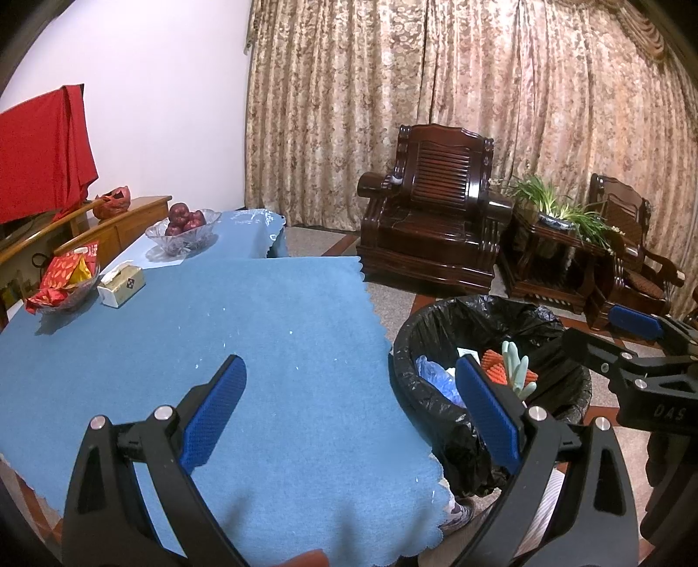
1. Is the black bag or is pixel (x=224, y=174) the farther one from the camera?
That would be pixel (x=224, y=174).
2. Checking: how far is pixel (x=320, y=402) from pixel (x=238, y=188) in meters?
Around 2.64 m, point to point.
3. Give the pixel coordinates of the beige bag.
I can't find the beige bag in this picture.
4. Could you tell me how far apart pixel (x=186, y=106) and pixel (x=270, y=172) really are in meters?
approx 1.08 m
